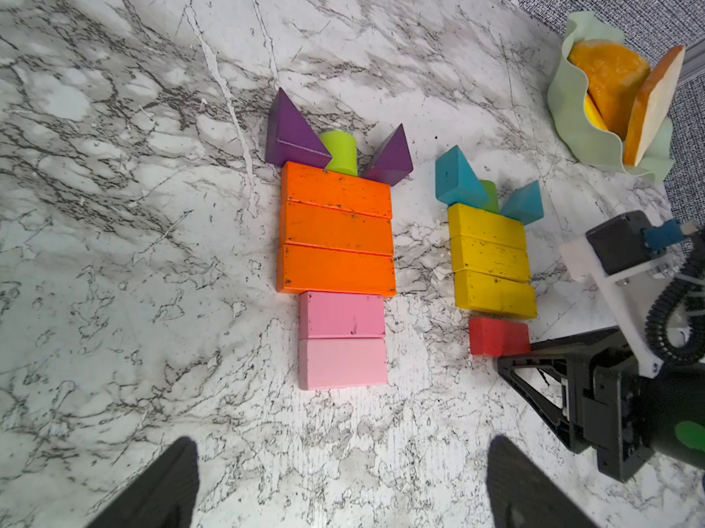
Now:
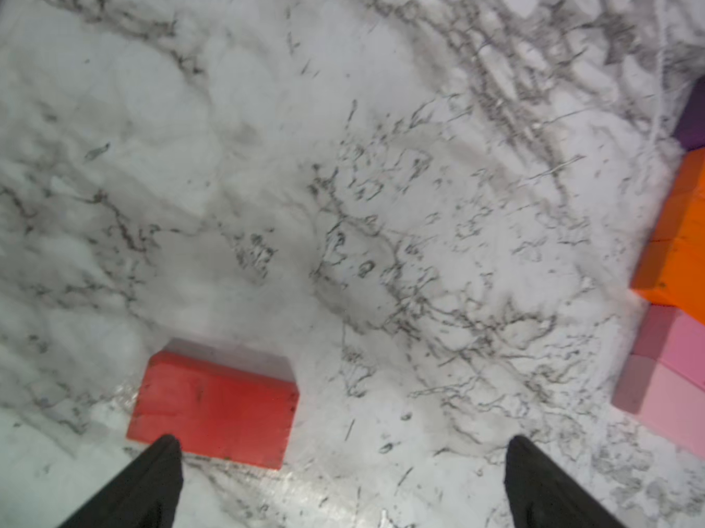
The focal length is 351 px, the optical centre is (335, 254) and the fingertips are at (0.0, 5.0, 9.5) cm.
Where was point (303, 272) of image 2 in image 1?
out of view
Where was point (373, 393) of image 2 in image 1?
out of view
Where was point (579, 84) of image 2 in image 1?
[162, 154]
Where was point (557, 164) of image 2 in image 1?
[167, 228]
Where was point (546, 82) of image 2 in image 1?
[126, 165]
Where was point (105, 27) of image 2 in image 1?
out of view
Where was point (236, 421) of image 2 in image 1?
out of view
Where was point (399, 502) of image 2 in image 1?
out of view
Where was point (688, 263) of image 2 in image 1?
[302, 255]
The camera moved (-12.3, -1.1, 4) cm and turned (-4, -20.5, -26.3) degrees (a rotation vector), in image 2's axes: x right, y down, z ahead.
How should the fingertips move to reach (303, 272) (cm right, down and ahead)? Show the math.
Match in image 1: out of view, so can't triangulate
Depth by eye ≈ 16.1 cm
Right of the camera = (x - centre x) * depth / focal length = (303 - 335) * 16.1 / 351 = -1.5 cm
Down from the camera = (y - centre y) * depth / focal length = (272 - 254) * 16.1 / 351 = 0.8 cm
Offset = (right, down, depth) - fingertips = (-1.5, 0.8, 16.1) - (0.0, 5.0, 9.5) = (-1.5, -4.2, 6.6) cm
Would the fingertips close on that exact spot? no
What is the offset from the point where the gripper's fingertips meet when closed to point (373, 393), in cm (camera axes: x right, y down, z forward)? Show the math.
Match in image 1: out of view, so can't triangulate
Depth by eye ≈ 16.5 cm
Right of the camera ≈ 1.8 cm
Down from the camera ≈ 6.1 cm
Offset = (right, down, depth) - fingertips = (1.8, 6.1, 16.5) - (0.0, 5.0, 9.5) = (1.8, 1.1, 7.0) cm
Would the fingertips close on that exact spot? no
